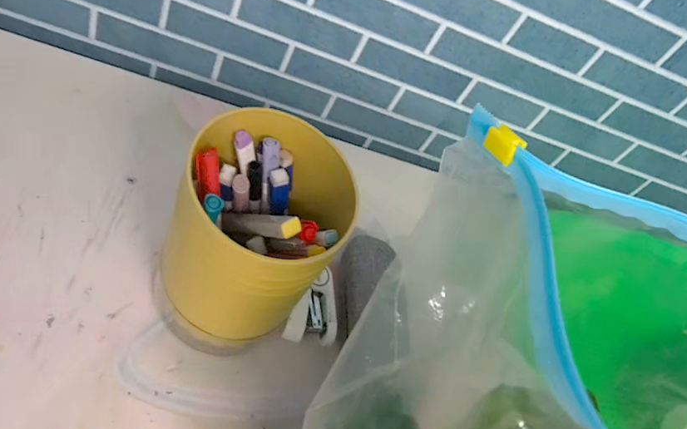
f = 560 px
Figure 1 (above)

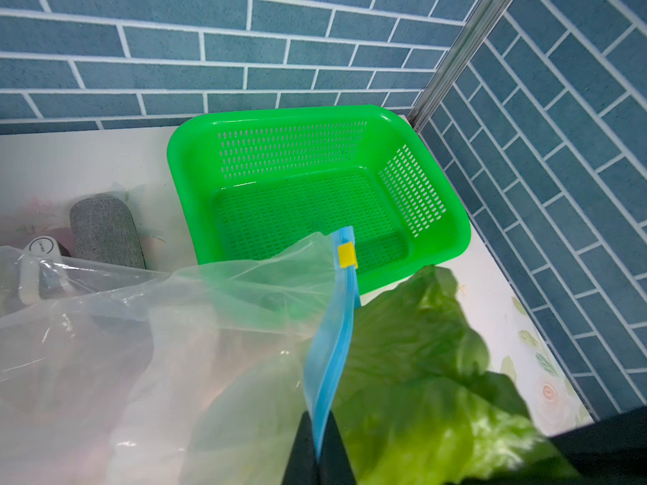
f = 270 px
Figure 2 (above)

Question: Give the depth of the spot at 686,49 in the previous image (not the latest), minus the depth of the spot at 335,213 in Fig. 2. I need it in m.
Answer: 0.078

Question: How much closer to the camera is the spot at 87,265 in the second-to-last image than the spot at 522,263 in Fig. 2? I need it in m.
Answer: 0.113

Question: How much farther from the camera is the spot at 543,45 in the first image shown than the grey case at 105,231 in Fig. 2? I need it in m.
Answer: 0.234

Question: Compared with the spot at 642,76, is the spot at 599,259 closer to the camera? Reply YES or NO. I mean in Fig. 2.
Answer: NO.

